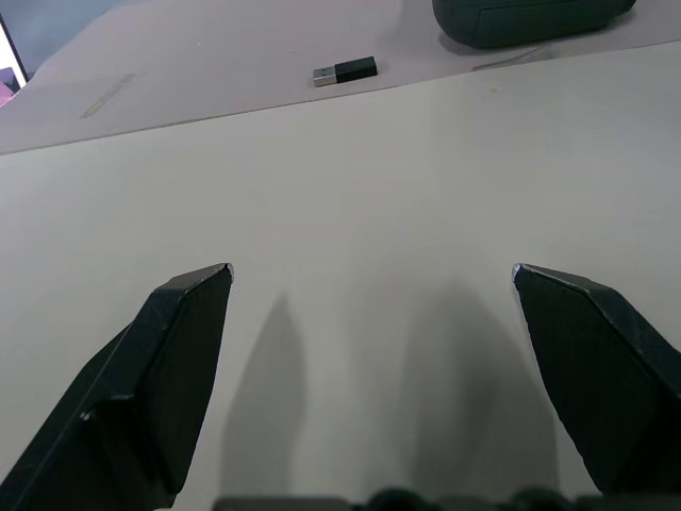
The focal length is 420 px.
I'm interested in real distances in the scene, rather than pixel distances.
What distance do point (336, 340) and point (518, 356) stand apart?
4.9cm

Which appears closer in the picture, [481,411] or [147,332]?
[147,332]

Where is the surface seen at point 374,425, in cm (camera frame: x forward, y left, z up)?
(10.4, -0.8, -4.2)

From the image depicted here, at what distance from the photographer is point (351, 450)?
10.1 cm

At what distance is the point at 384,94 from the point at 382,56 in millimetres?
49

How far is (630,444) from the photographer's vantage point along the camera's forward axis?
0.06 meters

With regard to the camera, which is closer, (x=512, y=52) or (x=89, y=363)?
(x=89, y=363)

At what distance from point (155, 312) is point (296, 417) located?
0.180ft

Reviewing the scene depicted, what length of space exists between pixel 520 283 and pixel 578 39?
0.19 meters

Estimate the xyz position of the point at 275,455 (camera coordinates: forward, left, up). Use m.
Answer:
(0.103, 0.016, -0.049)

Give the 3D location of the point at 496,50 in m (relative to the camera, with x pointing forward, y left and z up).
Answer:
(0.224, -0.084, 0.111)

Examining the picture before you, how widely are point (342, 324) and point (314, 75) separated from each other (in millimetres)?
179

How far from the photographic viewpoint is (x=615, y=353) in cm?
6.6

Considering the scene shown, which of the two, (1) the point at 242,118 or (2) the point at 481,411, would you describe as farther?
(1) the point at 242,118

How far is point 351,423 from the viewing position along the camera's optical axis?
10.5cm

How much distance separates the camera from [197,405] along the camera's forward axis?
75mm

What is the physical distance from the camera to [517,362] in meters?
0.11

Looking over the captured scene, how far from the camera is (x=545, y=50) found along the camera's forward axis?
0.22 meters

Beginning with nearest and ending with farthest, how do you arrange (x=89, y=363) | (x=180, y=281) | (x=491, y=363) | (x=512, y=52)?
(x=89, y=363), (x=180, y=281), (x=491, y=363), (x=512, y=52)

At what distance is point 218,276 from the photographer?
91 mm

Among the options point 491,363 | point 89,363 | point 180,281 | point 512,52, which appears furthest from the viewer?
point 512,52

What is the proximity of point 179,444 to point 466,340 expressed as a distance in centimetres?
7.6

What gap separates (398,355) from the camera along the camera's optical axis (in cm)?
11.5
